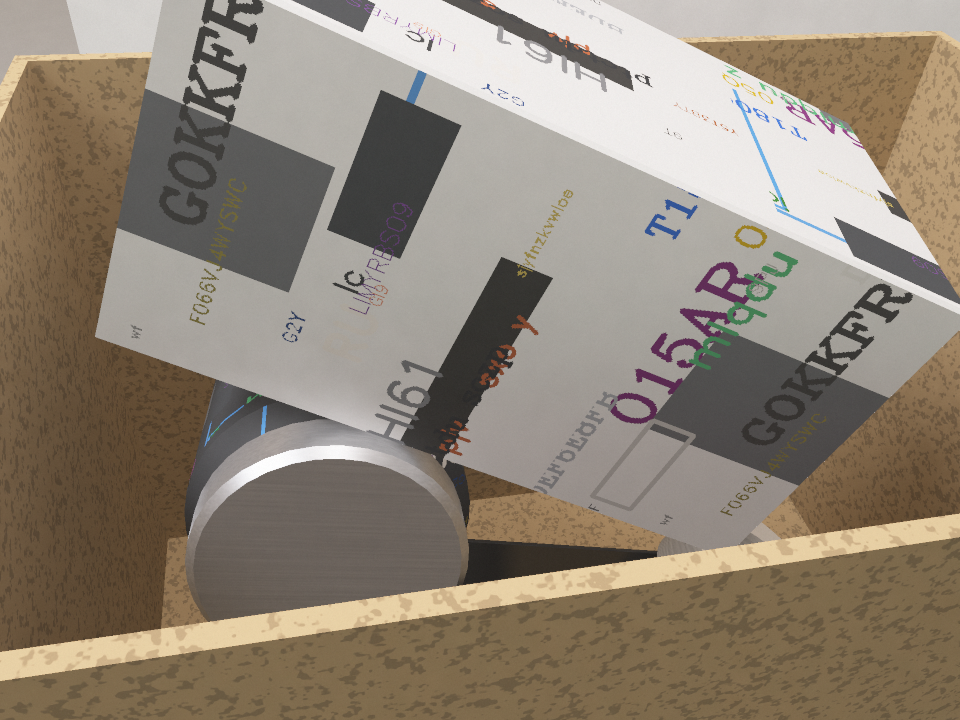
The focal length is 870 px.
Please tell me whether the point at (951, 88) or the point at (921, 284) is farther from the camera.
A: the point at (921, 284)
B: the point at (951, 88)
B
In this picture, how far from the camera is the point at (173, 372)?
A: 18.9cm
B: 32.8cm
B
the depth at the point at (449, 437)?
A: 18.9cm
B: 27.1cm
A
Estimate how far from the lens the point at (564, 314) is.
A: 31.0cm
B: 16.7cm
B
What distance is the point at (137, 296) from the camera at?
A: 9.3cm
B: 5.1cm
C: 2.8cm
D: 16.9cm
D
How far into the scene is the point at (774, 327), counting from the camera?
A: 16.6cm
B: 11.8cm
A
